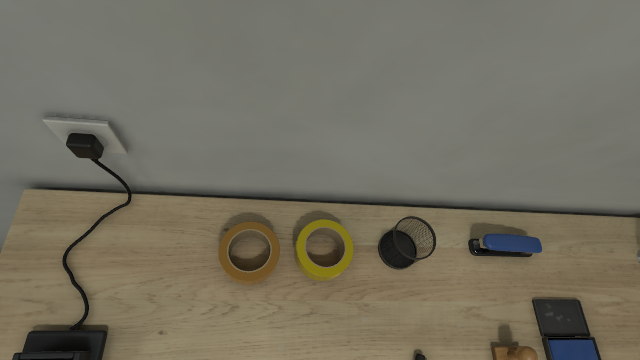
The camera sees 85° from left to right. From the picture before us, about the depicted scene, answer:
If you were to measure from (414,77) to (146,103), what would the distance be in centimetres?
34.3

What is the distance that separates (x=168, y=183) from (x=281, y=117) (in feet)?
1.062

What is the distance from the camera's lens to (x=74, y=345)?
55.6 cm

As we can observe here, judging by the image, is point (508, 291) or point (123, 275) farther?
point (508, 291)

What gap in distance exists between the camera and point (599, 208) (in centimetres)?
84.9

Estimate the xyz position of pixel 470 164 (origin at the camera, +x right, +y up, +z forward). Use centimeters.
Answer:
(27.0, 2.8, 62.9)

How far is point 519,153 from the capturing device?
23.41 inches

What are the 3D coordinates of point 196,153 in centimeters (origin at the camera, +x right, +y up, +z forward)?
(-20.4, 4.4, 57.9)

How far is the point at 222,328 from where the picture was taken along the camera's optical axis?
61.8 cm

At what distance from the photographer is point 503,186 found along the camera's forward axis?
2.363 feet

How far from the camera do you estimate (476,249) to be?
2.474 ft

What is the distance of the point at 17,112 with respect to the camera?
47.2 cm

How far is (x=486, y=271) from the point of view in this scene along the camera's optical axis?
0.746 m

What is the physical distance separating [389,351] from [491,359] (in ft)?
0.667

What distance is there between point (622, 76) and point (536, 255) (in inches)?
18.82

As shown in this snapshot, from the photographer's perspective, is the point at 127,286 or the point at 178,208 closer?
the point at 127,286

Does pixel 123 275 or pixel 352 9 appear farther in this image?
pixel 123 275

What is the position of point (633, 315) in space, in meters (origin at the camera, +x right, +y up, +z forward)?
(0.679, -0.294, 0.759)

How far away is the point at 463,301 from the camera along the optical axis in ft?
2.331

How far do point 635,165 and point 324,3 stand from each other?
2.194 feet

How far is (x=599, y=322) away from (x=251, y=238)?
2.461 ft

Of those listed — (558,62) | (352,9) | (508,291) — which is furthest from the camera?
(508,291)

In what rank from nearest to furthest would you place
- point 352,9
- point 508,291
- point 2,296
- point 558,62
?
point 352,9, point 558,62, point 2,296, point 508,291
